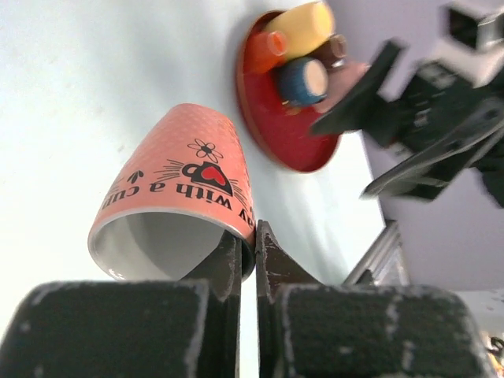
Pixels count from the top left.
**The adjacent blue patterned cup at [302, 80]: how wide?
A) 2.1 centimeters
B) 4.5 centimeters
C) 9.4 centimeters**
C)

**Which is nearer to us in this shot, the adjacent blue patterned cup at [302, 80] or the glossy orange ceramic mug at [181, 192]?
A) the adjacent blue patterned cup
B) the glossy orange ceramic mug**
B)

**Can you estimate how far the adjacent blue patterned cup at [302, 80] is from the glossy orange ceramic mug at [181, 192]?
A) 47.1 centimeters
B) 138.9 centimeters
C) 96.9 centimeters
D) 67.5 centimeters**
A)

